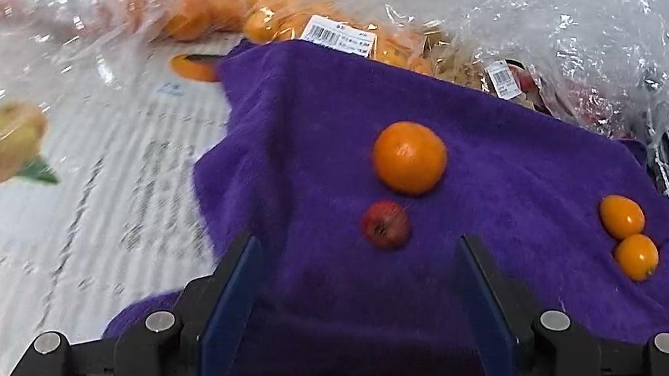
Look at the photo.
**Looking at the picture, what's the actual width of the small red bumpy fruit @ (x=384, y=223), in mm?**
Probably around 26 millimeters.

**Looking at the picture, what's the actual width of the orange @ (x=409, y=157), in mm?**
Probably around 42 millimeters.

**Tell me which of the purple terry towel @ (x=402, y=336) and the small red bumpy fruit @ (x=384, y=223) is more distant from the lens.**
the small red bumpy fruit

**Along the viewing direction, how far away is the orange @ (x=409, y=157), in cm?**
It's 22.0 centimeters away.

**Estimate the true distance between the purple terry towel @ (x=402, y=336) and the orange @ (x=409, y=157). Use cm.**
approx 10.8 centimeters

